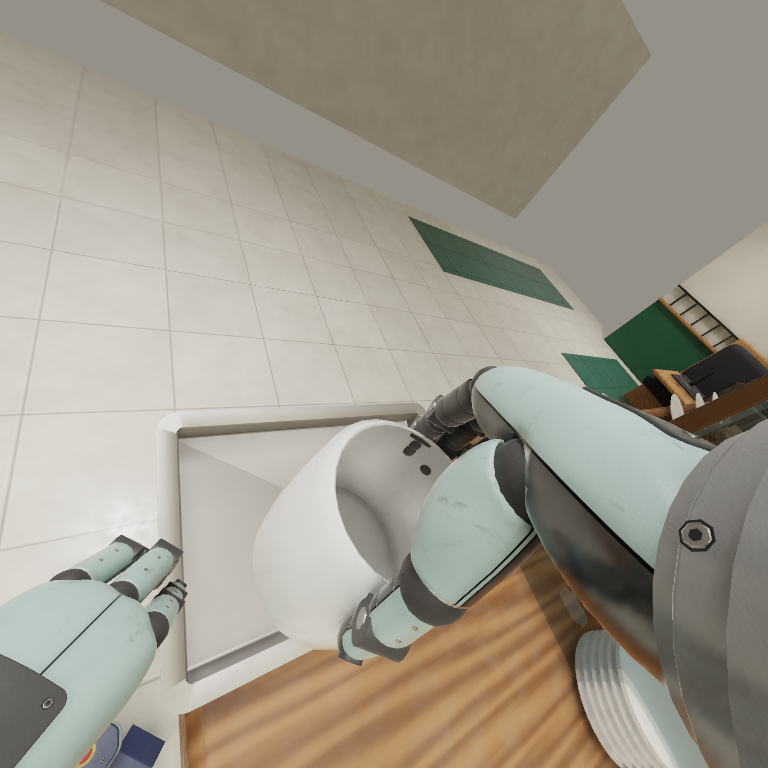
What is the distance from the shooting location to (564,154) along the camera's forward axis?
781.5 centimetres

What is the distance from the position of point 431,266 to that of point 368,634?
4.392 m

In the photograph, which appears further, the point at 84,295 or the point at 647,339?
the point at 647,339

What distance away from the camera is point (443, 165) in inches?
275.75

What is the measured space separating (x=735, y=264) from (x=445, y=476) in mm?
7215

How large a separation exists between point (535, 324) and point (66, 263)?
4.935 metres

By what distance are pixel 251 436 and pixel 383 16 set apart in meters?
6.828

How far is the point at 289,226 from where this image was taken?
306.3 cm

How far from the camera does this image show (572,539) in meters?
0.061

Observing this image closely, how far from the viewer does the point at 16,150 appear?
201.9cm

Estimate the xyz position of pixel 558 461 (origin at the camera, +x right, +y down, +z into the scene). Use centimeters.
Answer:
(3.6, 1.6, 6.9)

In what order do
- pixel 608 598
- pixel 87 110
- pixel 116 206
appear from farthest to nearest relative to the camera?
pixel 87 110
pixel 116 206
pixel 608 598

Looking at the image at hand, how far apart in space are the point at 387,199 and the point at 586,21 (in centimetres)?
500.5

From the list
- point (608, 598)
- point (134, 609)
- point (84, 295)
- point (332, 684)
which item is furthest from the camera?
point (84, 295)

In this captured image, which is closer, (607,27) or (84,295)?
(84,295)

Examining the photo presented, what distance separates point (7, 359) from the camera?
1373 millimetres

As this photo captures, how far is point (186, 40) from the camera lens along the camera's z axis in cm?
436.1

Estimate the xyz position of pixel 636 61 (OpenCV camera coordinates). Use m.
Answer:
(4.954, -6.328, 6.613)

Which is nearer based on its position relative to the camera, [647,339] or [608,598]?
[608,598]

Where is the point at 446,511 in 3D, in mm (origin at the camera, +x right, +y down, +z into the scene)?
(16, 34, 89)

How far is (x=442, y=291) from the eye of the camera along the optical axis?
3.907m

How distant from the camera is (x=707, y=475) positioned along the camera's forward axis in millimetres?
46

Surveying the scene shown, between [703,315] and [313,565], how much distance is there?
7.131 metres
